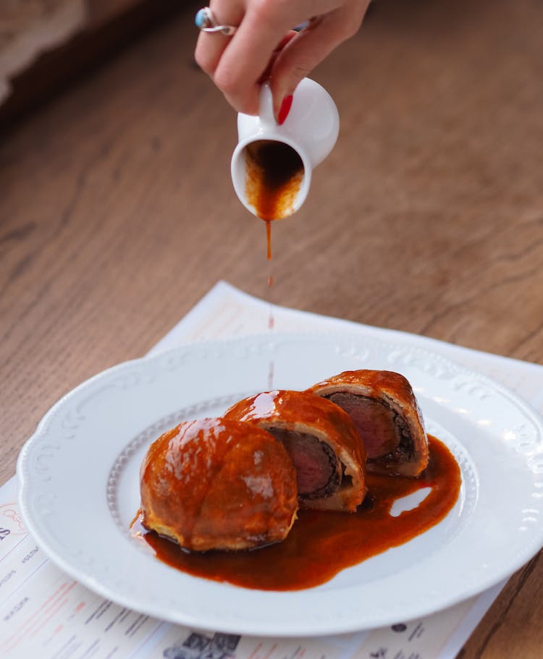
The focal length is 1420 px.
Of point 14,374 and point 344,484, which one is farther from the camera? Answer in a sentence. Of point 344,484 and point 14,374, the one sitting further away is point 14,374.
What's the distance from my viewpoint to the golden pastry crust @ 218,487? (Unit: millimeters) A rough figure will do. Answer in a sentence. The camera is separated from the golden pastry crust @ 218,487 by 679 mm.
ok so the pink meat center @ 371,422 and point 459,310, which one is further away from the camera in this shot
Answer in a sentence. Between the pink meat center @ 371,422 and point 459,310, the greater distance from the camera belongs to point 459,310.
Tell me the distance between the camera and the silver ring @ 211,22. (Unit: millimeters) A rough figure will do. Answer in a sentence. The silver ring @ 211,22 sits 707 mm from the camera.
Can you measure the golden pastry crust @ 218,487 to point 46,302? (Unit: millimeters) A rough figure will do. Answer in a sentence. The distance of the golden pastry crust @ 218,487 from point 46,302 is about 302 mm.
